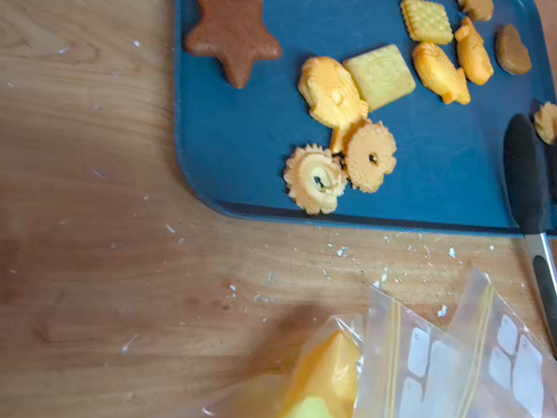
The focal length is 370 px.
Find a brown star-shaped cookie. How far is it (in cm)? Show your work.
Position in the image: (231, 36)
Endpoints: (193, 28), (281, 47)
Size in the image = sqrt((281 - 193)**2 + (47 - 28)**2) = 90 px
Physical size ~ 4.7 cm
Distance = focal length * physical size / size in the image = 370 * 4.7 / 90 = 19.3 cm
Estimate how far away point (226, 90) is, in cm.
20.7
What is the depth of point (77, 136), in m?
0.168
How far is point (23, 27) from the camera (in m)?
0.165
